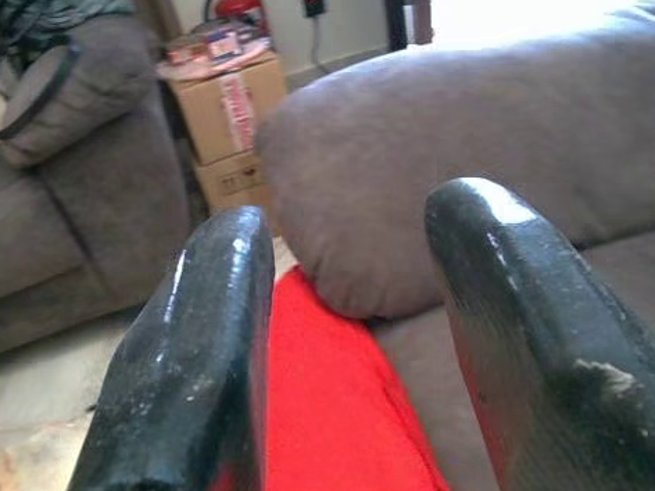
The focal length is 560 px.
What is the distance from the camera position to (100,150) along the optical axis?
0.92m

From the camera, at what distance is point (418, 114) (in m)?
0.49

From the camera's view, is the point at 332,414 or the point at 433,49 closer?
the point at 332,414

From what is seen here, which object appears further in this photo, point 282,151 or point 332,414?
point 282,151

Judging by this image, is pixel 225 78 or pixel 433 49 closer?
pixel 433 49

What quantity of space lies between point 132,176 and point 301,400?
67.2cm

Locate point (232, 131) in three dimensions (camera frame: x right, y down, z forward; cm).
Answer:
(-20.7, -24.7, 118.7)

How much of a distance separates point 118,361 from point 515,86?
1.664ft

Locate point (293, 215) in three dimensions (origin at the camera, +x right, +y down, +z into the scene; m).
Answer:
(-0.031, -0.027, 0.490)

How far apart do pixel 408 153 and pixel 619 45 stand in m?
0.24

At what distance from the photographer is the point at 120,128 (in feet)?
3.00

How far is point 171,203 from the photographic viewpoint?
39.97 inches

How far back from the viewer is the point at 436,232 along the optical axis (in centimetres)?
9.5

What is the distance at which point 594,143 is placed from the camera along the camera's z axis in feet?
1.60

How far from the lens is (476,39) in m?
0.58

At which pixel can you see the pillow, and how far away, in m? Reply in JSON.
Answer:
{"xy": [332, 402], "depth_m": 0.412}

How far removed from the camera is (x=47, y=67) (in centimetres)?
87.3

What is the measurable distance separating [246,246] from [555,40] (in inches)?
22.28
